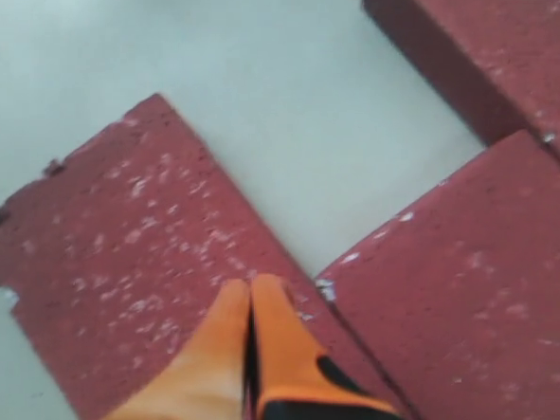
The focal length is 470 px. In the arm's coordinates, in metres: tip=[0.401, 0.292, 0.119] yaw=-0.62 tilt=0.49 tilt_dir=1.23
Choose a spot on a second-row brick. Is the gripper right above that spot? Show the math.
Second-row brick: pixel (466, 304)
Going straight down, the gripper lands at: (278, 284)
Error right in the image ~ 0.078 m
Error up in the image ~ -0.006 m
Image right, in the arm's axes = (cos(yaw), sin(yaw)) = (cos(-0.62), sin(-0.62)) = (0.814, -0.581)
Image up, in the arm's axes = (-sin(yaw), cos(yaw)) = (0.581, 0.814)
Move = error right * image right + error up * image up = 0.078 * (0.814, -0.581) + (-0.006) * (0.581, 0.814) = (0.060, -0.050) m
New position = tip + move = (0.401, 0.292) + (0.060, -0.050) = (0.461, 0.242) m
Length of the move = sqrt(0.060**2 + (-0.050)**2) = 0.078 m
Lined up (within 0.02 m)? 0.078 >= 0.02, so no
